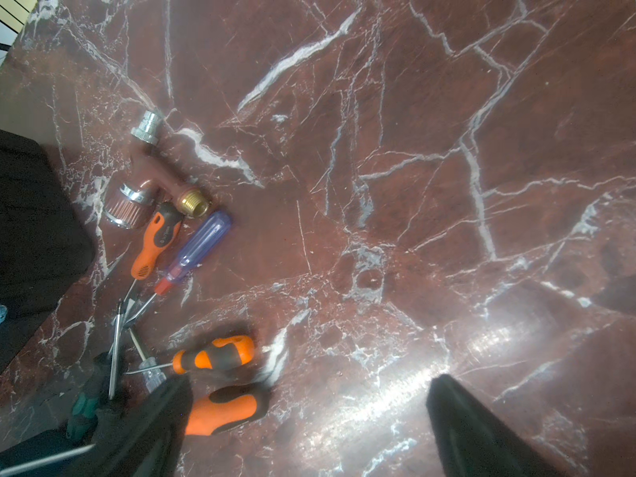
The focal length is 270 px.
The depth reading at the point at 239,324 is 25 centimeters.
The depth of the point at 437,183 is 20 centimeters.
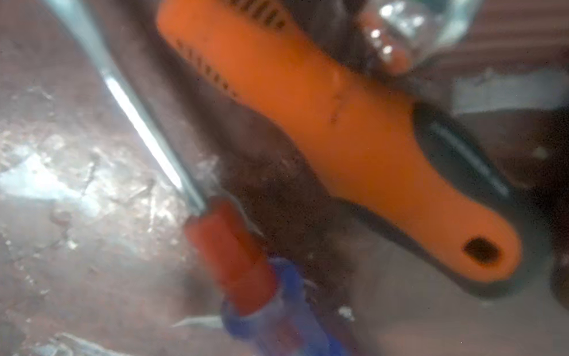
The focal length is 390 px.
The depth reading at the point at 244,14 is 6 centimeters.
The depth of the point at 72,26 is 8 centimeters.
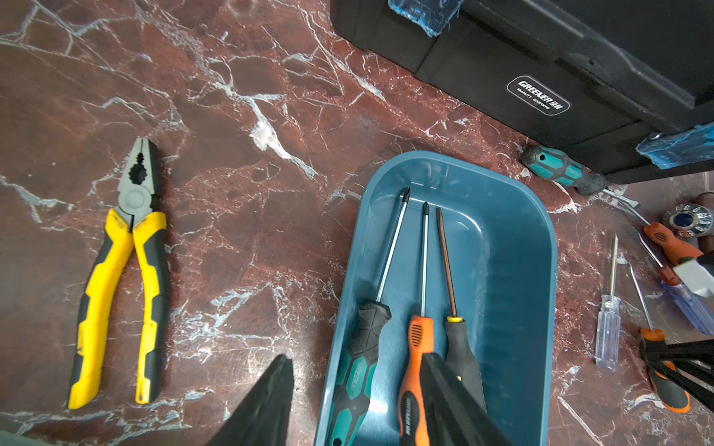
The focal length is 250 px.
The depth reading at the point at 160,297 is 18 centimeters.
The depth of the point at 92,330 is 17 centimeters.
